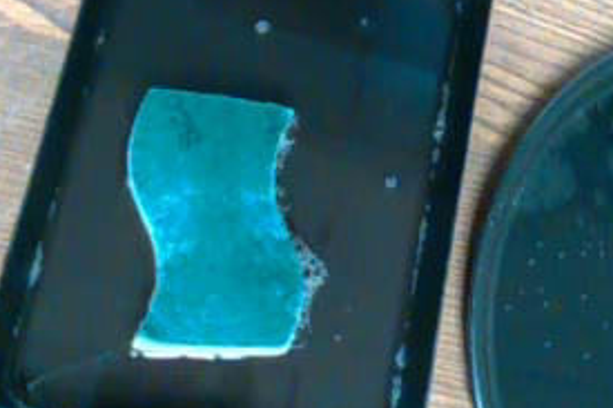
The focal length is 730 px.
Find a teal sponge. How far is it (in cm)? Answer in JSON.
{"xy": [212, 224], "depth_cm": 32.3}
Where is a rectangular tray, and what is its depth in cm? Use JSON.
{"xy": [339, 404], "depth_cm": 34.9}
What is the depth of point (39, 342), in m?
0.32
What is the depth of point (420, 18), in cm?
39.0
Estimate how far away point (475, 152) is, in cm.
39.6
